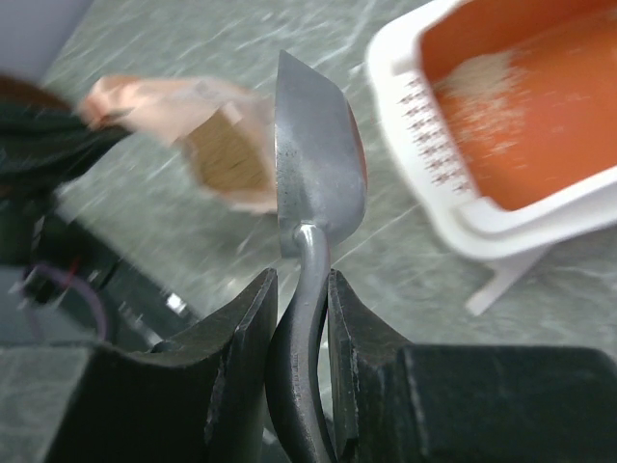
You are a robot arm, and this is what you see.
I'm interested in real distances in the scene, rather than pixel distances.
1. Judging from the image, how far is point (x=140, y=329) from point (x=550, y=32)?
69.1 centimetres
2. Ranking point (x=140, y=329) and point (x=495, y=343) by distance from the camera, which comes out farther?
point (x=140, y=329)
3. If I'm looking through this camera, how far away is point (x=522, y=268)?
44.9 centimetres
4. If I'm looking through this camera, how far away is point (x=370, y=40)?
54.8 centimetres
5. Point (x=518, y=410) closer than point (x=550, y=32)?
yes
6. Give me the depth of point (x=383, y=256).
49.3 centimetres
